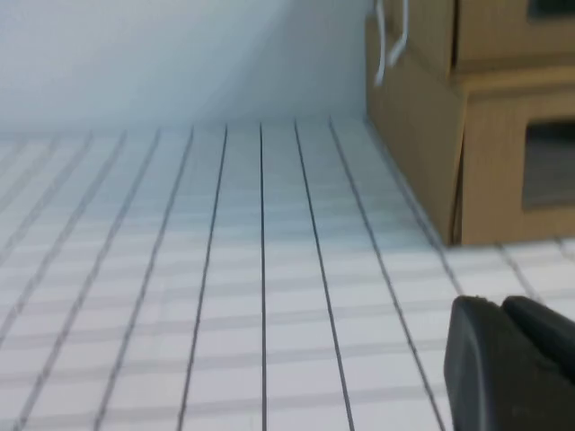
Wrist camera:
From the viewpoint of this photo, the point at (490,388) is 82 mm away.
The range from the camera to the point at (459,313) is 111 mm.
Of the point at (506,408) and the point at (411,223), the more distant from the viewpoint is the point at (411,223).
Of the point at (72,219) and the point at (556,364), the more distant from the viewpoint is the point at (72,219).
